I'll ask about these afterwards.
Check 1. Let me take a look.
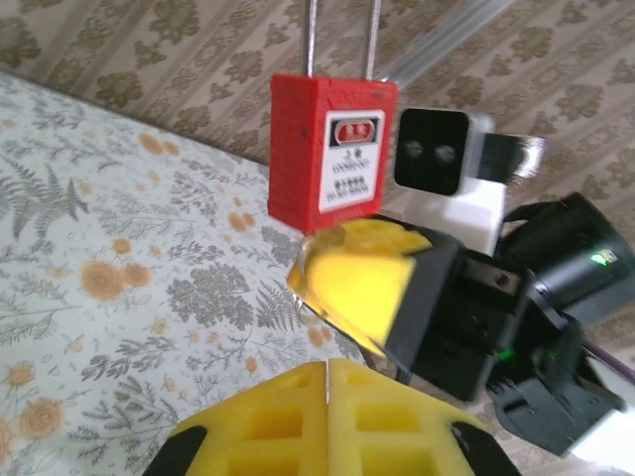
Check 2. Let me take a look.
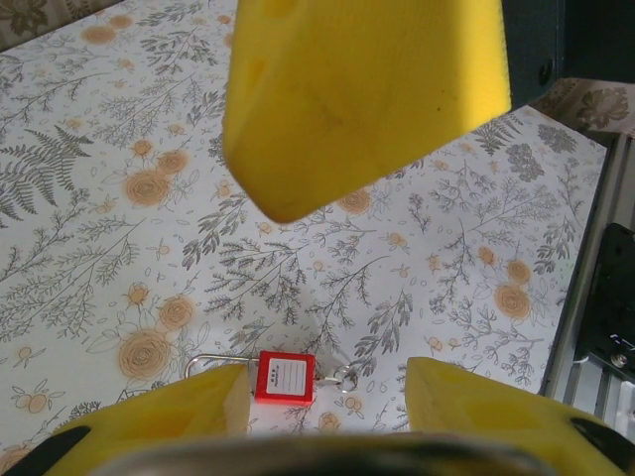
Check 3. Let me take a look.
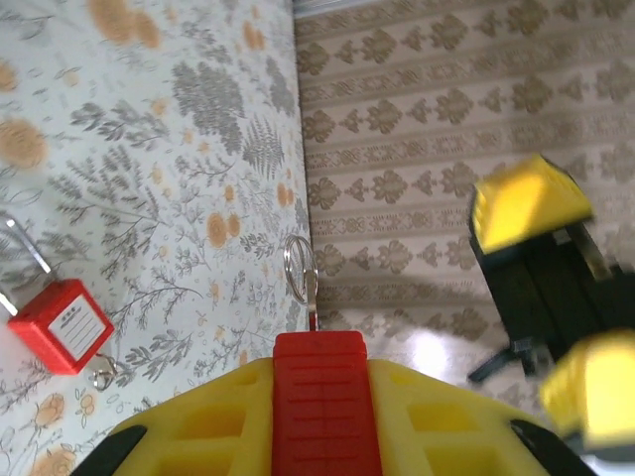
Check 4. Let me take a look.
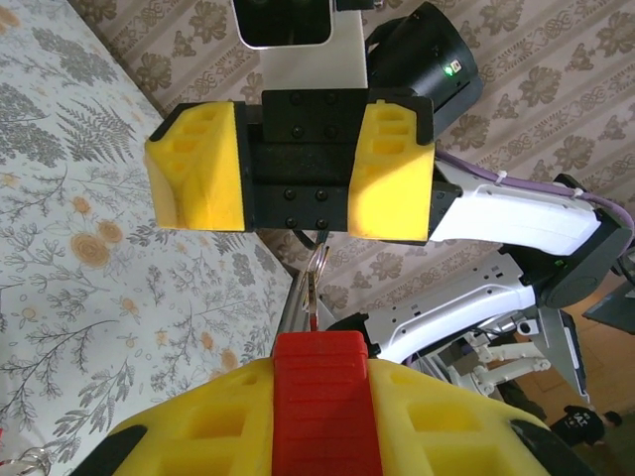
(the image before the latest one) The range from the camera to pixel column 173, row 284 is 14in.
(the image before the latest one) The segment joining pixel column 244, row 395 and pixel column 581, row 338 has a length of 7in.
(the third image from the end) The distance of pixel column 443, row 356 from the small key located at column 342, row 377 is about 4in.
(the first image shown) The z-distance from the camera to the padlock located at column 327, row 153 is 4in.
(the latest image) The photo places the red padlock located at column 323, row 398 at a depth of 3in.
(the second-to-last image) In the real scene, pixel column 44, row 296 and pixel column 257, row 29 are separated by 20in, point to point.
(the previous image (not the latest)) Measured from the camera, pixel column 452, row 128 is 29in away.
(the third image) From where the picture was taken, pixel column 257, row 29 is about 23in away.
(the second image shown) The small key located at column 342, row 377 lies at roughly 13in from the camera.
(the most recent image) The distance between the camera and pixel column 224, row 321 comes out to 20in.
